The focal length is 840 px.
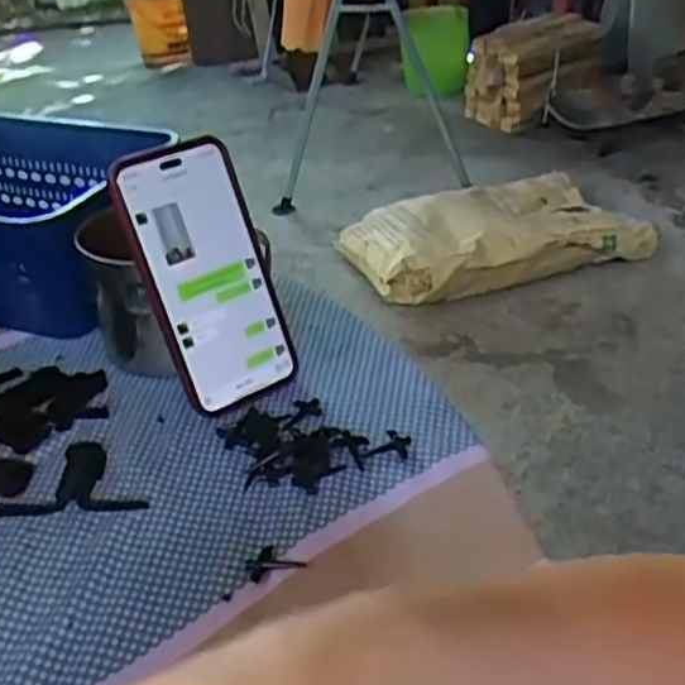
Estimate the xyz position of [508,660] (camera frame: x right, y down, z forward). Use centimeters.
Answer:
(5.8, 11.1, 28.8)

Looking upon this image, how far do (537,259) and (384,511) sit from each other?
1.809 m

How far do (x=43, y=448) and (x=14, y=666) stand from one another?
6.02 inches

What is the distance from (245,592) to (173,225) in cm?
22.4

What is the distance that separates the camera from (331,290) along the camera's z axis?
238.3 centimetres

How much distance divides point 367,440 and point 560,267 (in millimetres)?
1821

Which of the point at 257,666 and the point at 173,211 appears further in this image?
the point at 173,211

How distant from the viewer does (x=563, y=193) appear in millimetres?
2769

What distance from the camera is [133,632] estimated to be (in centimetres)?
39.6

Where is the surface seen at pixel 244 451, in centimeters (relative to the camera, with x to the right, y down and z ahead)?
(-5.7, 6.4, 49.2)

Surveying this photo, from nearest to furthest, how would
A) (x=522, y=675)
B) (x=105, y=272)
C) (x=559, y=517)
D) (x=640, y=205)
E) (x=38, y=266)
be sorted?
(x=522, y=675) < (x=105, y=272) < (x=38, y=266) < (x=559, y=517) < (x=640, y=205)

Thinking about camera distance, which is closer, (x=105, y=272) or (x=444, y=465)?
(x=444, y=465)

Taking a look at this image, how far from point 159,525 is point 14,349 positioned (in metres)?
0.235

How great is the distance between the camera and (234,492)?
46.9 centimetres

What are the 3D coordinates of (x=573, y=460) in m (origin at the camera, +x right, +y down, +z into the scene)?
(0.459, 0.235, 1.651)

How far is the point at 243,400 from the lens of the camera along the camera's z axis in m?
0.538

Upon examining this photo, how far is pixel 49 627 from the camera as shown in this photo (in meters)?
0.401

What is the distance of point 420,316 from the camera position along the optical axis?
2141 millimetres

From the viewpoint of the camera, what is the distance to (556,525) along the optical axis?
150.9cm

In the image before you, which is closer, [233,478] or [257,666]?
[257,666]

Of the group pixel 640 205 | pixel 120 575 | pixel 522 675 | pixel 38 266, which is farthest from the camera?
pixel 640 205

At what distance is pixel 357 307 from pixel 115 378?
1.718 m

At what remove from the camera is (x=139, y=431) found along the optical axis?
20.33 inches
